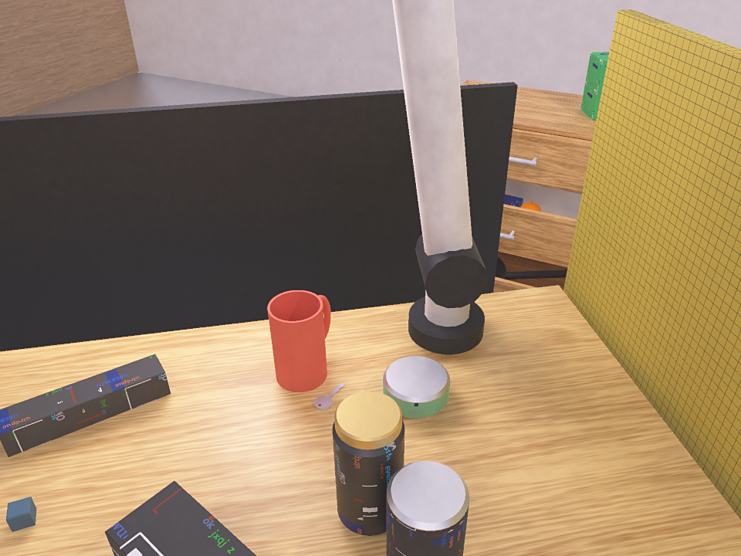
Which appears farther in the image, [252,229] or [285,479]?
[252,229]

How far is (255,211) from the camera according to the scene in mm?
1162

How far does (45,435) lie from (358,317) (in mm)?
441

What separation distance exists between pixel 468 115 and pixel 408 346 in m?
0.475

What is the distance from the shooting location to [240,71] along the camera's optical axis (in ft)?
14.139

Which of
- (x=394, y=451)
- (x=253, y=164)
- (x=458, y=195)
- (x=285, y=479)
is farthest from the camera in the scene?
(x=253, y=164)

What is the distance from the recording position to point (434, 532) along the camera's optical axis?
1.748 ft

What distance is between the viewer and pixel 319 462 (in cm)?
72.5

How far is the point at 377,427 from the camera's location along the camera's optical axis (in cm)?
57.7

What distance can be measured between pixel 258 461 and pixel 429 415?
0.699ft

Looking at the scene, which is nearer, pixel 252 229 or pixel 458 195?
pixel 458 195

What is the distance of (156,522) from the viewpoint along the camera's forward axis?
1.937 ft

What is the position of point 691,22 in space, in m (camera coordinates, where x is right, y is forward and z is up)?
(1.505, 2.949, 1.197)

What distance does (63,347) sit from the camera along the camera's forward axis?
904 millimetres

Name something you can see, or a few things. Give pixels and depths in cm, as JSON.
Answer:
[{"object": "can", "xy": [426, 510], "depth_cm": 54.2}]

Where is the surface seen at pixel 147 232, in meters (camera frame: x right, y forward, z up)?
(-0.406, 1.146, 0.084)

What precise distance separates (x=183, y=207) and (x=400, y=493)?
751mm

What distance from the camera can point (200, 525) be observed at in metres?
0.587
